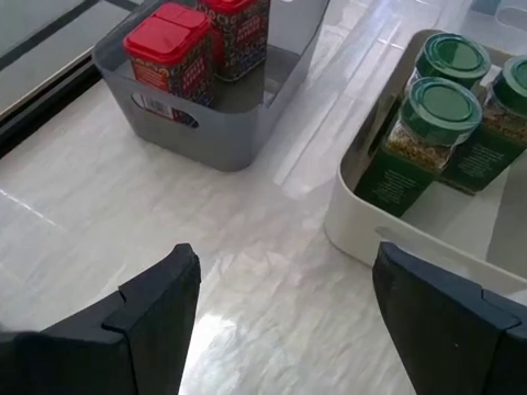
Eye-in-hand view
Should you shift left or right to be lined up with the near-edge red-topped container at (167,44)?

left

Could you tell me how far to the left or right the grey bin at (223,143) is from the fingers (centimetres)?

left: 3 centimetres

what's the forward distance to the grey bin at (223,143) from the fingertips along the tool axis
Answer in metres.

approximately 0.18 metres

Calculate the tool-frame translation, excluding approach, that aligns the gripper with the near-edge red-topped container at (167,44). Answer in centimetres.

left: 7 centimetres / up: 8 centimetres

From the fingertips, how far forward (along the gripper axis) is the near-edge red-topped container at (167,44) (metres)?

approximately 0.19 metres

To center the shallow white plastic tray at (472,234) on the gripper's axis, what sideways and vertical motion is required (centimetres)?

right: 17 centimetres / down: 7 centimetres

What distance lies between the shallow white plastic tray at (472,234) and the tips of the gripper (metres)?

approximately 0.25 metres

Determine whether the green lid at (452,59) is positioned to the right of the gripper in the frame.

yep

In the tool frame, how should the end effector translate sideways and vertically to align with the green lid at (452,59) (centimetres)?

right: 12 centimetres / up: 6 centimetres

